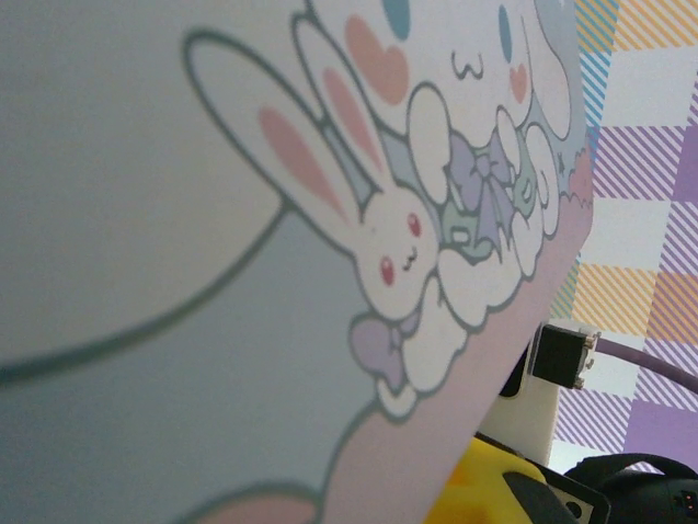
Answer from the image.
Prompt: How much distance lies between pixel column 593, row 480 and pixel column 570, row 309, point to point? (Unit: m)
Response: My estimate is 0.418 m.

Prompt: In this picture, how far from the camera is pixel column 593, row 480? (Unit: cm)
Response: Its depth is about 21.9 cm.

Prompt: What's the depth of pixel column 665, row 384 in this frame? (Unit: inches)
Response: Roughly 22.0 in.

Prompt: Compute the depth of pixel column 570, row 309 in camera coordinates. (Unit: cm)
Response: Looks like 59.4 cm.

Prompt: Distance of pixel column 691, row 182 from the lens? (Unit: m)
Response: Pixel column 691, row 182 sits about 0.516 m away.

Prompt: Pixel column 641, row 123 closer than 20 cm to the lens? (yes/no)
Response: no

